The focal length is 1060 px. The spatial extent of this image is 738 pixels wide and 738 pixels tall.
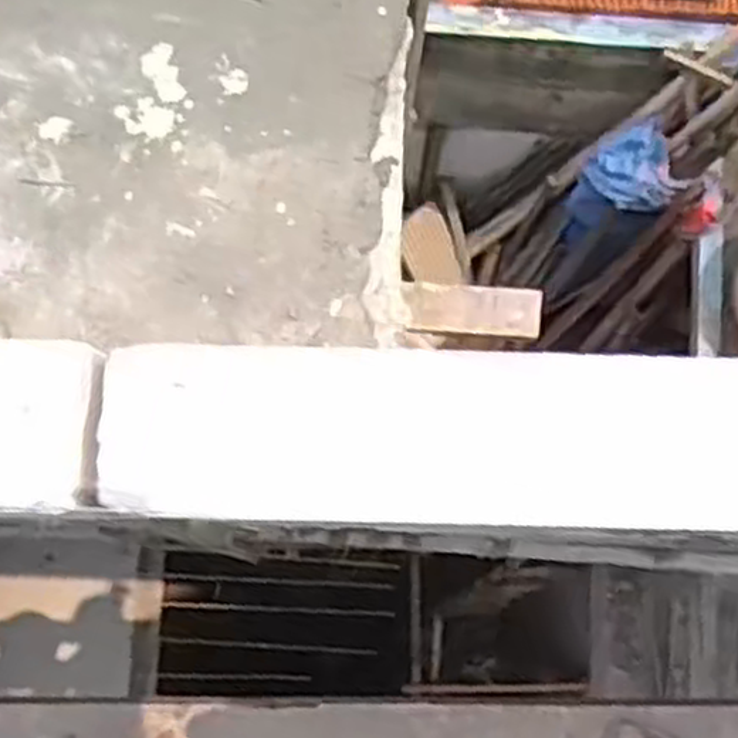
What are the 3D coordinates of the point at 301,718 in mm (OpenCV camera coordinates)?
(-77, 398, 1205)

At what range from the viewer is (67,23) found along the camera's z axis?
1402 millimetres

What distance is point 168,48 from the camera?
4.478 ft

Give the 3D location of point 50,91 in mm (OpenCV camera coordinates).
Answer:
(-415, -361, 1383)

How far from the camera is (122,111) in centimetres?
137.3

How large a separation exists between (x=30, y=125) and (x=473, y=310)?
1.433 metres

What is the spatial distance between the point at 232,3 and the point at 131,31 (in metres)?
0.138

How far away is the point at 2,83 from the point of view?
1387 millimetres

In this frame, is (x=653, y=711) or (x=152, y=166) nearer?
(x=653, y=711)

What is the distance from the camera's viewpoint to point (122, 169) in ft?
4.422

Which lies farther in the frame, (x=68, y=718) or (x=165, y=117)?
(x=165, y=117)

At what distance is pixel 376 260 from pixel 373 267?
1.2 cm

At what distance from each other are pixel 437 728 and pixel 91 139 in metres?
0.840

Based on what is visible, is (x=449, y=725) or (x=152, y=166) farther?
(x=152, y=166)

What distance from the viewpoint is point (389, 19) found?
4.527 ft

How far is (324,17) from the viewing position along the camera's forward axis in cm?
136.7

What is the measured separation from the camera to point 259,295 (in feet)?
4.303

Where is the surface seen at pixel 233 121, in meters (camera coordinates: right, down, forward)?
(-0.174, -0.317, 1.362)

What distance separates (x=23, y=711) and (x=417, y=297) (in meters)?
1.559

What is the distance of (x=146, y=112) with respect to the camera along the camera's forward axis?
1.370m

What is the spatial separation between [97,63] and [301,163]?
307 millimetres
